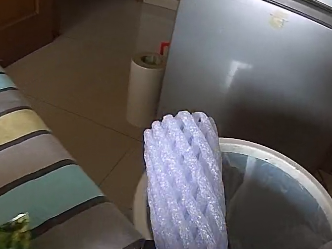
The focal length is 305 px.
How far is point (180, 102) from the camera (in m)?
0.81
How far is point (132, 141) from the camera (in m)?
1.05
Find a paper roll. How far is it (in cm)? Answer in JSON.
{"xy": [143, 85], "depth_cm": 98.0}
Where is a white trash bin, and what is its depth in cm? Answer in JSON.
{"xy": [326, 214], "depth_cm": 35.0}
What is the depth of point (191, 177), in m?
0.12
